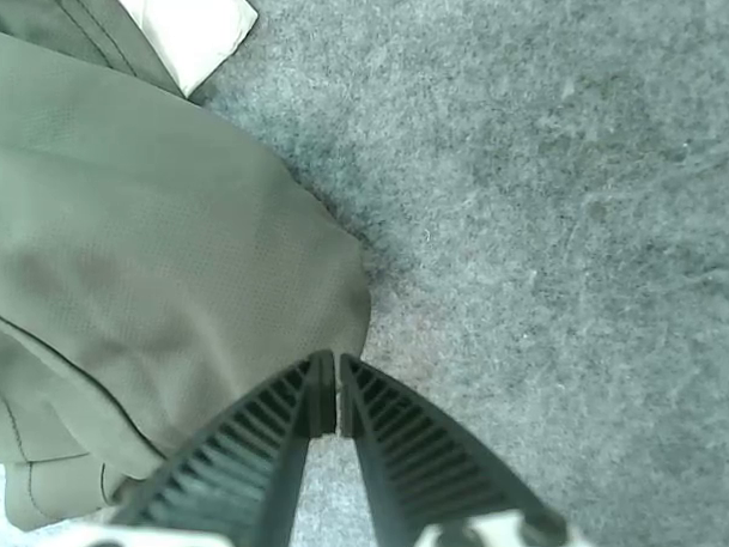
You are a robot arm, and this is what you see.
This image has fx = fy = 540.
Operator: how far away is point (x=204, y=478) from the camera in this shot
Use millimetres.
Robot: Depth: 89 millimetres.
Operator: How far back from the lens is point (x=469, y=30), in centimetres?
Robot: About 20.2 centimetres from the camera.
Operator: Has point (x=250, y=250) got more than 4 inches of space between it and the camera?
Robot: yes
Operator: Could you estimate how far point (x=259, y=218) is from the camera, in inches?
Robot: 6.9 inches, roughly.
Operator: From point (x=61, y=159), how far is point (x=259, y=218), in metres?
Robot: Roughly 0.062 metres.
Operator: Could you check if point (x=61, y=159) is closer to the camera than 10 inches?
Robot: yes
